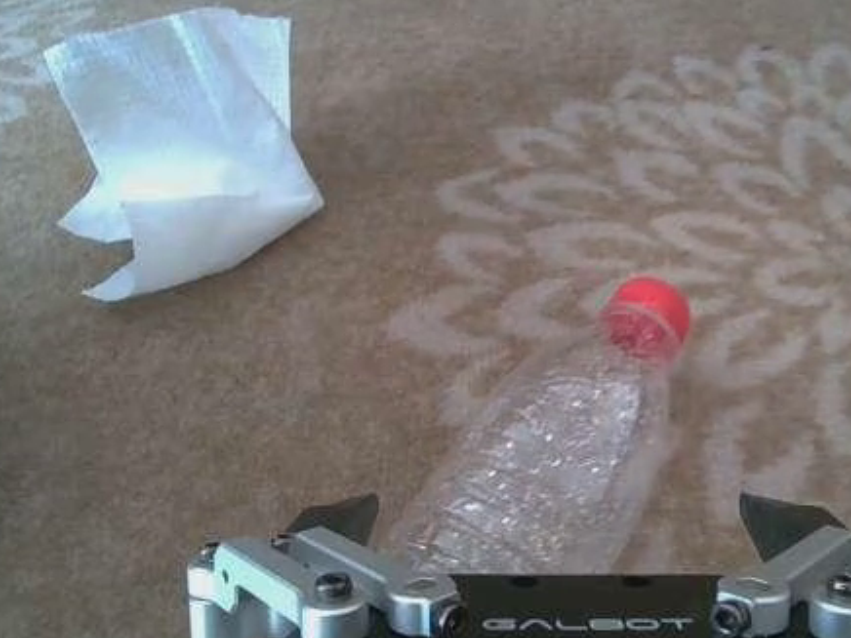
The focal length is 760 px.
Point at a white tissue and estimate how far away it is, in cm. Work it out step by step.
Pixel: (174, 98)
Opposite edges: (156, 19), (203, 276)
Apparent size = √((203 - 156)² + (276 - 19)²) = 261 px
Physical size ≈ 11.9 cm
Distance = focal length · physical size / apparent size = 760 · 11.9 / 261 = 34.7 cm
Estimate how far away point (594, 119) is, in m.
0.448
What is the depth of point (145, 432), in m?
0.309
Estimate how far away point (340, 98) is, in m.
0.482
